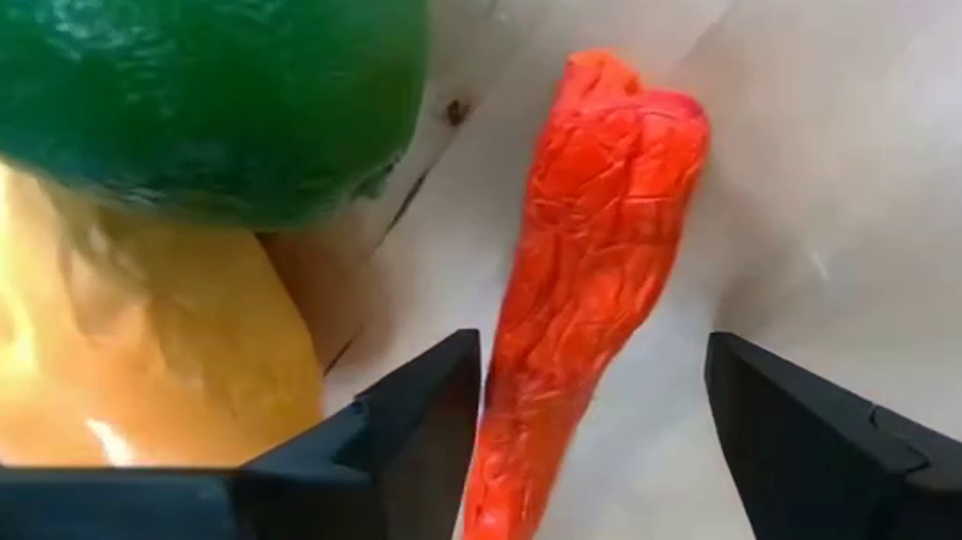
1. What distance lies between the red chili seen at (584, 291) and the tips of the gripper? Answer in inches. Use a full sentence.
The distance from the fingertips to the red chili seen at (584, 291) is 1 inch.
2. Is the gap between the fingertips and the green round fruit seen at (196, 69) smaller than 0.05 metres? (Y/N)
N
